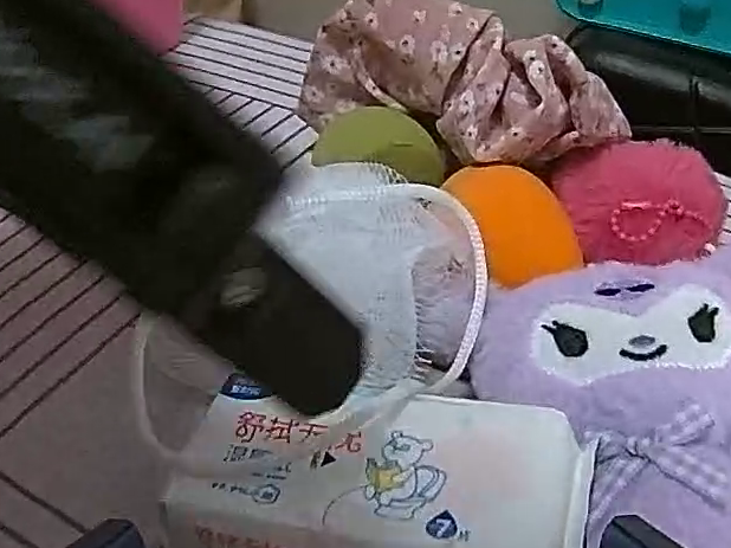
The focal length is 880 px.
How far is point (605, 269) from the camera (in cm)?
21.4
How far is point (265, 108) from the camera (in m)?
0.337
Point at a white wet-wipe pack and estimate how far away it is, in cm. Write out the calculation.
Location: (453, 510)
Edge pixels: (172, 479), (585, 525)
Size in the image = √((585 − 172)² + (525 − 479)²) = 416 px
True size ≈ 8.0 cm
Depth = focal length × true size / size in the image = 880 × 8.0 / 416 = 16.9 cm
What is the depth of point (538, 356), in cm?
19.2
